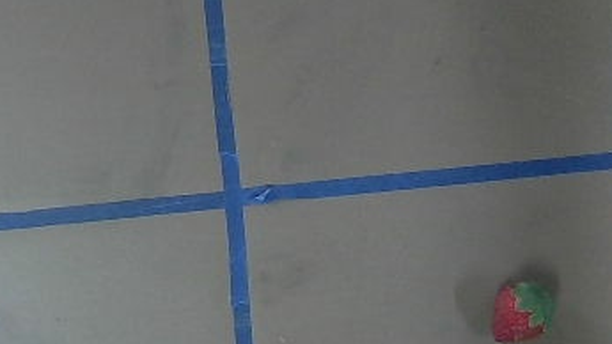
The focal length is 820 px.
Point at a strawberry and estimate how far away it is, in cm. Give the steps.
Position in the image: (524, 305)
Edge pixels: (494, 312), (552, 312)
Size in pixels = 552 - 494 = 58 px
Actual size ≈ 3.1 cm
Depth = focal length * actual size / size in pixels = 820 * 3.1 / 58 = 43.8 cm
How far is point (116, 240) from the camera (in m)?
0.473
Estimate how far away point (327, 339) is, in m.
0.483
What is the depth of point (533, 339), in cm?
48.9
